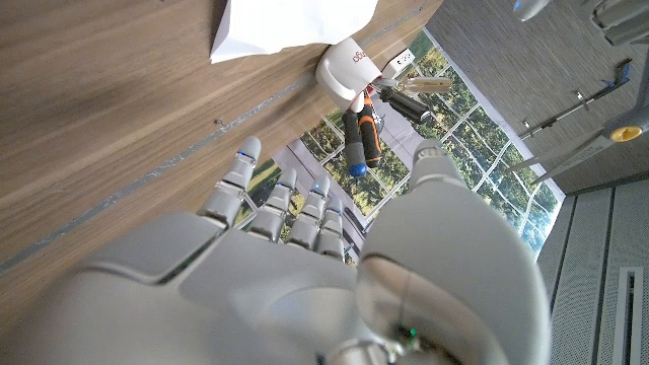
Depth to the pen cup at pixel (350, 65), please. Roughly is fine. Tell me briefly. The camera is 37 centimetres from the pen cup at pixel (350, 65).
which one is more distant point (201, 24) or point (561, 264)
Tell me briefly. I'd go with point (561, 264).
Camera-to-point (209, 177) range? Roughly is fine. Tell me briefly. It's roughly 43 centimetres from the lens.
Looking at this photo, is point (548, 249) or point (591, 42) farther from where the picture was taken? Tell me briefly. Point (548, 249) sits farther back.
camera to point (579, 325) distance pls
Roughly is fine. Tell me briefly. About 117 centimetres from the camera.
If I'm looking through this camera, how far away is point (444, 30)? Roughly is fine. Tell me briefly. The depth is 168 centimetres.
